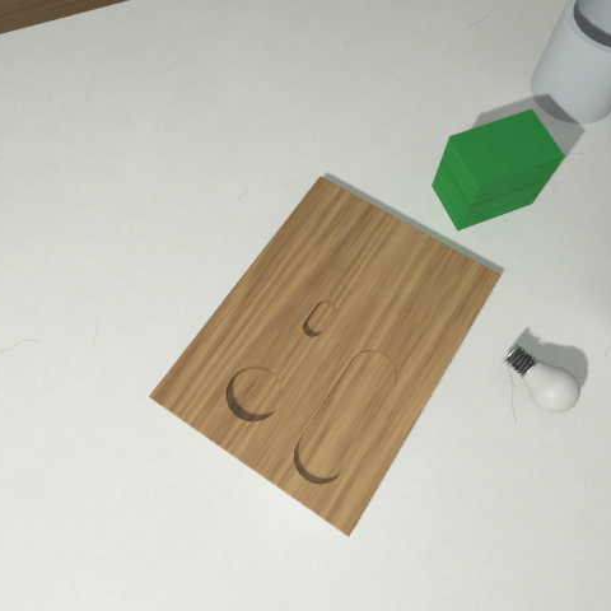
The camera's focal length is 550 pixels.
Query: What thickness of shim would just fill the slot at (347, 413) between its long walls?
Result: about 0.028 meters
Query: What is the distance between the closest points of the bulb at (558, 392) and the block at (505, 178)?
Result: about 0.084 meters
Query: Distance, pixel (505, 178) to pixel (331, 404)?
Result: about 0.161 meters
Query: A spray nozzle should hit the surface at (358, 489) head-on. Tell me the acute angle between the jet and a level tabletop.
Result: about 90°
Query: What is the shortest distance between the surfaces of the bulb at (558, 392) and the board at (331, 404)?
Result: about 0.024 meters
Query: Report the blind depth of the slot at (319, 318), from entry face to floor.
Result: about 0.005 meters
